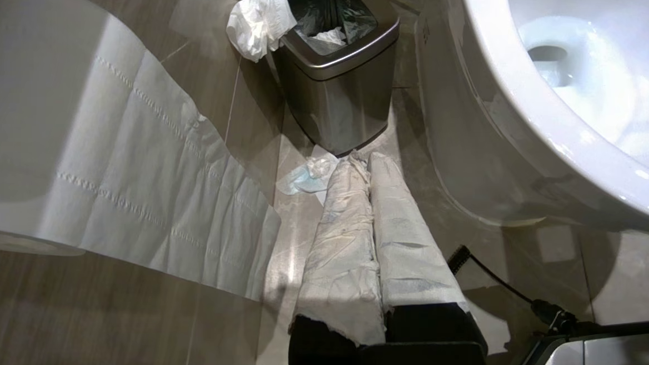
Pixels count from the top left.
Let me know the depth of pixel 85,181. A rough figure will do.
The depth is 0.15 m.
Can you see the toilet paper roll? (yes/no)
yes
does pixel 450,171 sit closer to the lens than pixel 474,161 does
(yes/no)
no
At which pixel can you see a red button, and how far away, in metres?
No red button in view, so I can't say.
